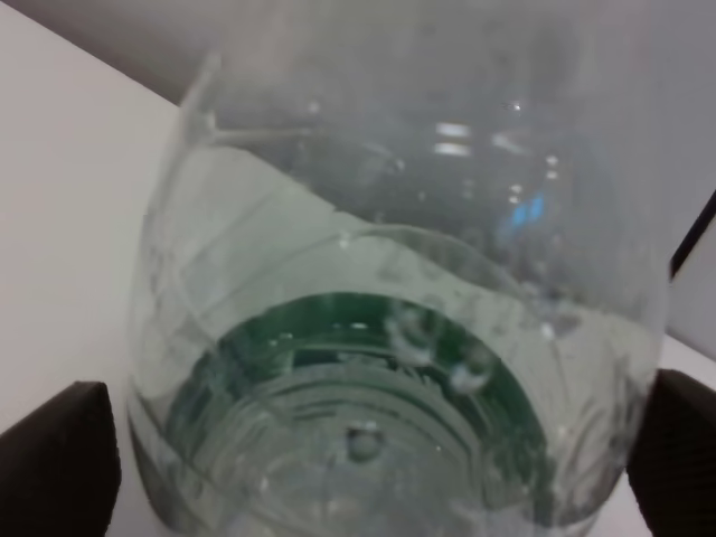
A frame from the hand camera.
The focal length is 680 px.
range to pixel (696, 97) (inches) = 7.8
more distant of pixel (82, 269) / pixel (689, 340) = pixel (689, 340)
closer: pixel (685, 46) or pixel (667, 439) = pixel (667, 439)
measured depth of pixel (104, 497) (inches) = 4.0
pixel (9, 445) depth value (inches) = 3.7
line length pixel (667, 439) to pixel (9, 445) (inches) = 3.6
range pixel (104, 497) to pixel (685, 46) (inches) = 7.3
